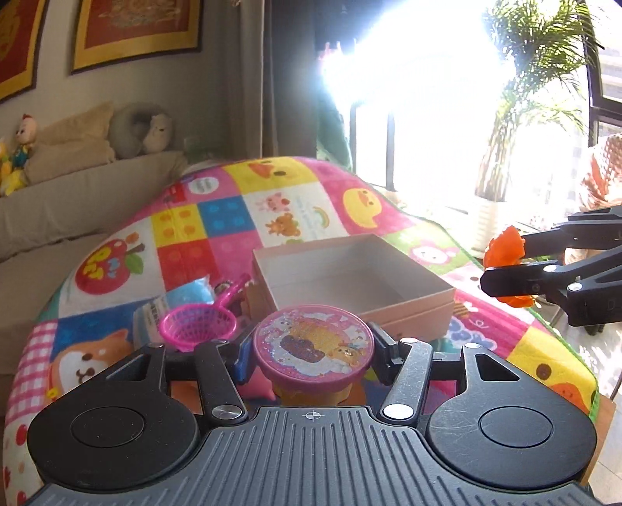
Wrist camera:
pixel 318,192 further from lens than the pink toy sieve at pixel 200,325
Yes
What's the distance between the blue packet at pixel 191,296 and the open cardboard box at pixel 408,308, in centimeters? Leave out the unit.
24.4
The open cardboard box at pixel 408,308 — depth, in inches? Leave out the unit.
11.1
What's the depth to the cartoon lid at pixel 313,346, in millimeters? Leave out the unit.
112
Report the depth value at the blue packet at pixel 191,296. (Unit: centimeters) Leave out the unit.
32.0
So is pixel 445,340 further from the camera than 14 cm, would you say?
Yes
